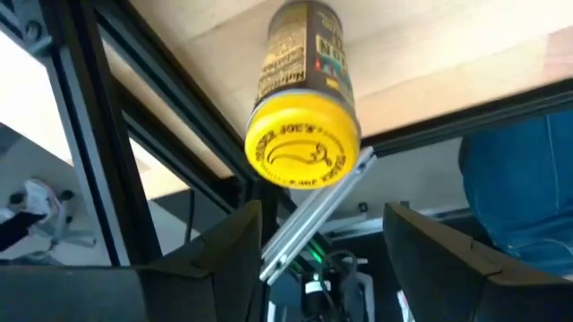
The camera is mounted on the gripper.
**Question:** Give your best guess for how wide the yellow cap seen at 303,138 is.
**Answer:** approximately 4.8 centimetres

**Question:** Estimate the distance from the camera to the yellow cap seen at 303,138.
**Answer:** approximately 11.9 centimetres

